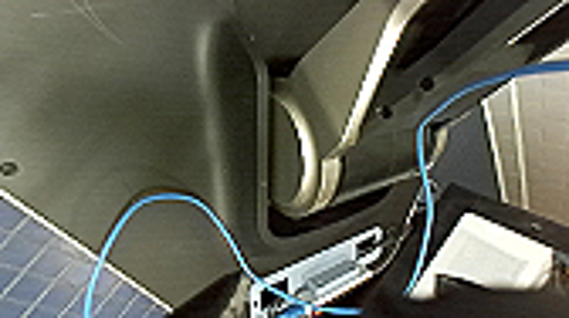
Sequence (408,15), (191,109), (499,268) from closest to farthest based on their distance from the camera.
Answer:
(408,15) → (191,109) → (499,268)

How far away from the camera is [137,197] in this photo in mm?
250

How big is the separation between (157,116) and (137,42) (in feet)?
0.187

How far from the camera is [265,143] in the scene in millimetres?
263

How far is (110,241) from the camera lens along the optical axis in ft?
0.709

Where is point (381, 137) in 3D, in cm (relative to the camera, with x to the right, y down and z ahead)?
(8.4, -2.5, 25.3)

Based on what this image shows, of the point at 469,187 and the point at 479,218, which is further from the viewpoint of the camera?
the point at 469,187

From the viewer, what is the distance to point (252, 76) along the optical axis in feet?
0.802

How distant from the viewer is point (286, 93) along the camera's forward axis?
0.249 meters

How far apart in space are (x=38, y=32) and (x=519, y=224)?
3.500 ft

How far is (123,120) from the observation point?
0.766 ft

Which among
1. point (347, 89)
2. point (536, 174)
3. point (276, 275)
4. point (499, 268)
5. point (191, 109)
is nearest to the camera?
point (347, 89)

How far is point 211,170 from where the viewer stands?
0.280 metres

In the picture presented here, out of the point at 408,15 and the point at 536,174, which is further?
the point at 536,174

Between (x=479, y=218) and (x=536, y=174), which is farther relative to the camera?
(x=536, y=174)

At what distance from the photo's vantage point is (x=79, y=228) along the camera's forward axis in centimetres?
23.1

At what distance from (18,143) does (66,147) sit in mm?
26

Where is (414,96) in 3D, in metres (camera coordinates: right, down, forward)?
(0.082, -0.043, 0.184)

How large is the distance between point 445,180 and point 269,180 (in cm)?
129.0

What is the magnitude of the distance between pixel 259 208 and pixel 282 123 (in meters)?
0.086

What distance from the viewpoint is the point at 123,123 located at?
23.4cm

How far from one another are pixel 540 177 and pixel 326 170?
5.686 ft

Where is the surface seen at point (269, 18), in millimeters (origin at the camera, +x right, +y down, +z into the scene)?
(-12, -155, 315)
